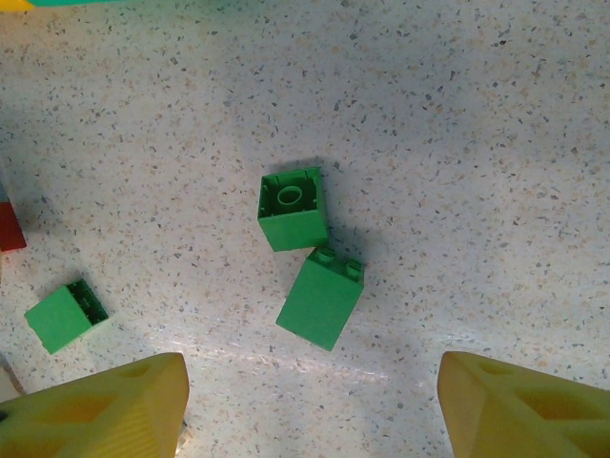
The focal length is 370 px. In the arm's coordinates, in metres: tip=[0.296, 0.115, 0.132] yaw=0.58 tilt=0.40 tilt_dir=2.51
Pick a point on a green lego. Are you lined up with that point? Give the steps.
Green lego: at (325, 293)
Spot straight below the gripper: (338, 287)
Error right in the image: about -0.006 m
Error up in the image: about -0.003 m
Image right, in the arm's axes = (cos(yaw), sin(yaw)) = (cos(0.58), sin(0.58)) = (0.836, 0.548)
Image up, in the arm's axes = (-sin(yaw), cos(yaw)) = (-0.548, 0.836)
Move = error right * image right + error up * image up = -0.006 * (0.836, 0.548) + (-0.003) * (-0.548, 0.836) = (-0.003, -0.006) m
Target = tip + move = (0.296, 0.115) + (-0.003, -0.006) = (0.293, 0.109) m
Length of the move = sqrt((-0.003)^2 + (-0.006)^2) = 0.007 m
Lined up (within 0.02 m)? 0.007 < 0.02, so yes
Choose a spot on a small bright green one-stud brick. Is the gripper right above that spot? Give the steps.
Small bright green one-stud brick: at (71, 310)
Spot straight below the gripper: (338, 287)
Error right in the image: about -0.166 m
Error up in the image: about -0.023 m
Image right, in the arm's axes = (cos(yaw), sin(yaw)) = (cos(0.58), sin(0.58)) = (0.836, 0.548)
Image up, in the arm's axes = (-sin(yaw), cos(yaw)) = (-0.548, 0.836)
Move = error right * image right + error up * image up = -0.166 * (0.836, 0.548) + (-0.023) * (-0.548, 0.836) = (-0.126, -0.110) m
Target = tip + move = (0.296, 0.115) + (-0.126, -0.110) = (0.170, 0.005) m
Length of the move = sqrt((-0.126)^2 + (-0.110)^2) = 0.167 m
Lined up (within 0.02 m)? 0.167 >= 0.02, so no
